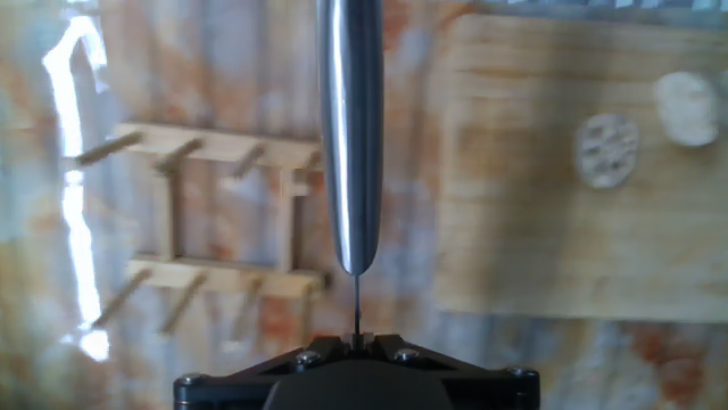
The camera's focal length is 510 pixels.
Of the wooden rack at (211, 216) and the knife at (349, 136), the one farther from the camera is the wooden rack.
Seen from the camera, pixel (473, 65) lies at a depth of 14.6 in.
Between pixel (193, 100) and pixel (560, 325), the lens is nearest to pixel (193, 100).
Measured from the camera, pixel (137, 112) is 15.4 in away.
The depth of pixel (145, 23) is 14.7 in.
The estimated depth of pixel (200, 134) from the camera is 15.2 in.
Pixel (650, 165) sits 15.6 in from the camera.
